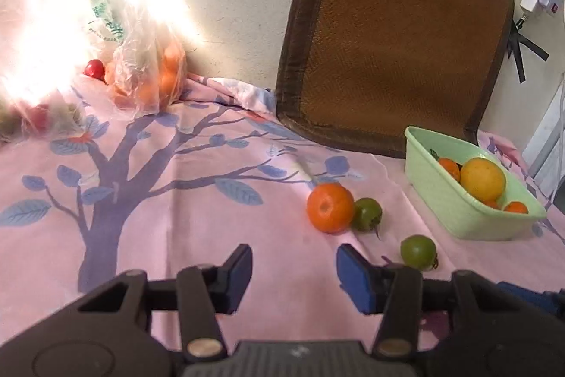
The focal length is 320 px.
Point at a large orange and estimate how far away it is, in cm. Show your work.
Pixel: (331, 202)
Endpoints: (330, 183), (330, 233)
Span in pixels = 233 - 183 = 50 px
Real span ≈ 3.9 cm
Depth = focal length * real span / span in pixels = 320 * 3.9 / 50 = 25.0 cm
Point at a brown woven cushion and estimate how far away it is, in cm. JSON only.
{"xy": [398, 25], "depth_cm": 40.7}
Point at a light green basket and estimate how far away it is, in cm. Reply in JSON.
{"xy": [465, 218], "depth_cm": 28.6}
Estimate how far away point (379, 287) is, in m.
0.104
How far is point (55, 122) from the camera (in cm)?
23.2
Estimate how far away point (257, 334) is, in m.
0.165
